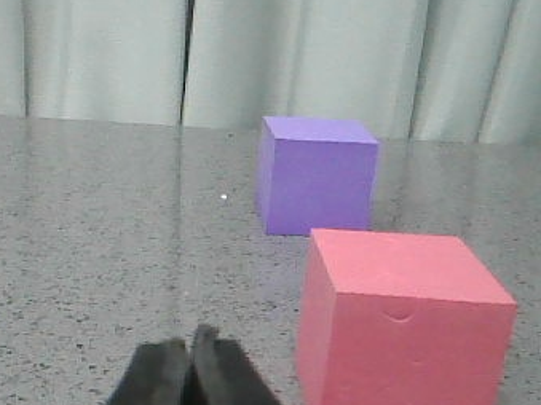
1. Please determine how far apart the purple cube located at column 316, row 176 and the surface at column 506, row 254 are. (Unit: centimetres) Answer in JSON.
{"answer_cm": 12.1}
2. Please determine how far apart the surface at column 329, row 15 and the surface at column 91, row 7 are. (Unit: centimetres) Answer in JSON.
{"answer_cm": 20.9}
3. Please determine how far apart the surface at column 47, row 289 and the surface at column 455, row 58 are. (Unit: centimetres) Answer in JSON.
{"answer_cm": 48.4}
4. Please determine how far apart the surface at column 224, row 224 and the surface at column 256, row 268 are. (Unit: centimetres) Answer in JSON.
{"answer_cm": 6.9}
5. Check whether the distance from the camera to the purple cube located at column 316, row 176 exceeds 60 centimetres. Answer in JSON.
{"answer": false}
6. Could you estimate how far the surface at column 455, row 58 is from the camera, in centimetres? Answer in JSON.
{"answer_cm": 73.1}
